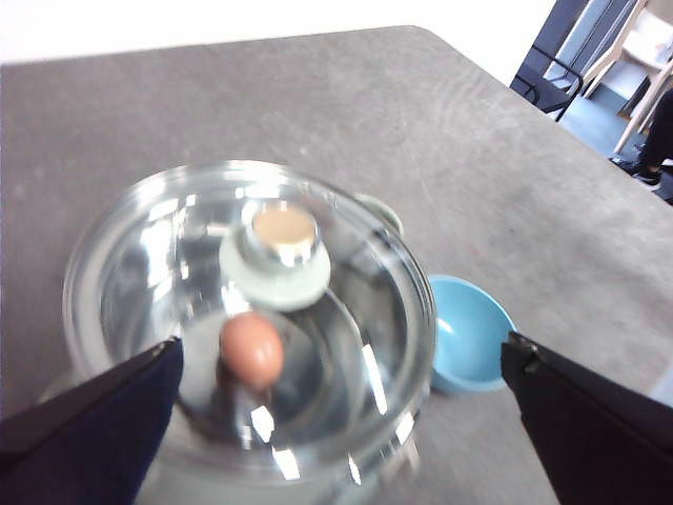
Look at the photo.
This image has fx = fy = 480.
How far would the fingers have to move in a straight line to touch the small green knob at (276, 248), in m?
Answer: 0.148 meters
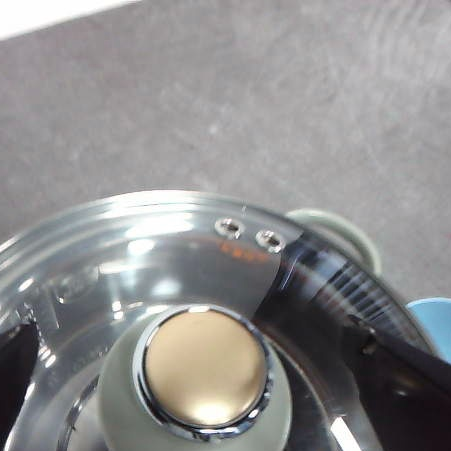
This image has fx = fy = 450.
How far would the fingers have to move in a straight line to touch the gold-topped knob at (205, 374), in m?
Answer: 0.021 meters
